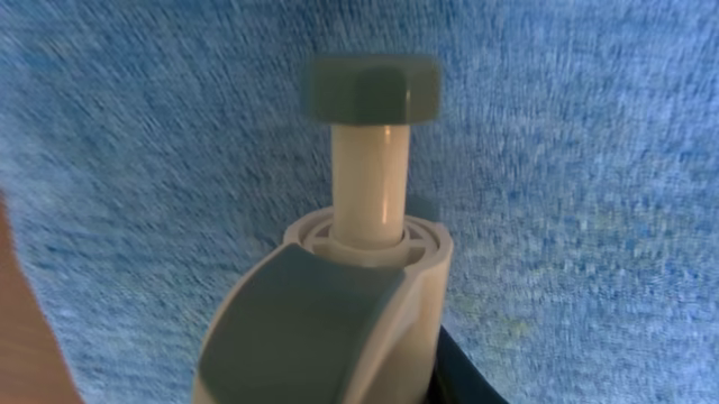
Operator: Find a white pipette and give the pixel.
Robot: x=376, y=191
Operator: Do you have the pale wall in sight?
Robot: no
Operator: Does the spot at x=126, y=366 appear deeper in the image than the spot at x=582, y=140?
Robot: yes
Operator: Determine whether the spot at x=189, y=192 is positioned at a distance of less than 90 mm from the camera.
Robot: no
